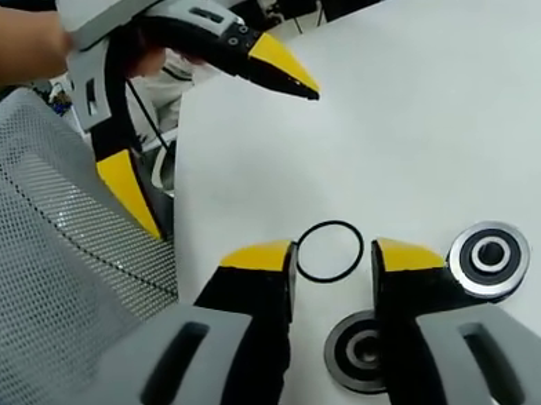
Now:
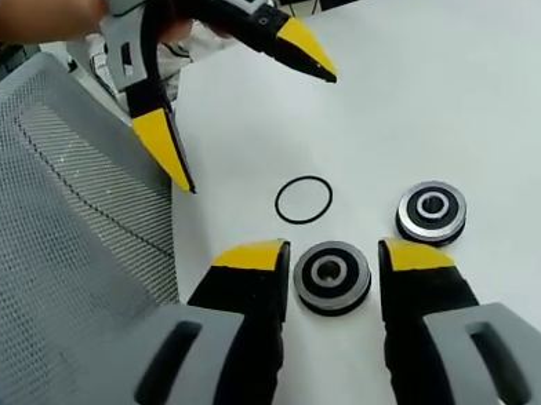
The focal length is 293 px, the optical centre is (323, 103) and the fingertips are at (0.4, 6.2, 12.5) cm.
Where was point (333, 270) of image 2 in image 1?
[371, 346]
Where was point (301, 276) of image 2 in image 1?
[334, 354]
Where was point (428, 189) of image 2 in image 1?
[485, 232]
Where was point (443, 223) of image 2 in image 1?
[503, 277]
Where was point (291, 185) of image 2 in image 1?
[312, 232]
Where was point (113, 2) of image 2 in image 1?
[77, 36]
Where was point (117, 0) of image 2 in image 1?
[81, 34]
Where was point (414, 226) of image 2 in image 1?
[470, 283]
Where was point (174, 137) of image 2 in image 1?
[140, 180]
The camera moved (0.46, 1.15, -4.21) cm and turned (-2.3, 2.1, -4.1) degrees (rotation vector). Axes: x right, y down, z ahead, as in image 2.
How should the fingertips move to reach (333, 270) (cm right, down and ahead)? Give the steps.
Same point in image 1: (371, 346)
Lens distortion: too large to triangulate
Depth ≈ 13.6 cm
Right of the camera ≈ 0.5 cm
Down from the camera ≈ 8.8 cm
Offset = (right, down, depth) - fingertips = (0.5, 8.8, 13.6) - (0.4, 6.2, 12.5) = (0.1, 2.6, 1.1) cm
Is that point where the fingertips would close? no
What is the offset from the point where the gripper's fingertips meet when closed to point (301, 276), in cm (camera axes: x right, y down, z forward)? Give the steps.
Same point in image 1: (334, 354)
Lens distortion: too large to triangulate
Depth ≈ 13.7 cm
Right of the camera ≈ -1.2 cm
Down from the camera ≈ 9.3 cm
Offset = (right, down, depth) - fingertips = (-1.2, 9.3, 13.7) - (0.4, 6.2, 12.5) = (-1.6, 3.1, 1.2) cm
Is that point where the fingertips would close? no
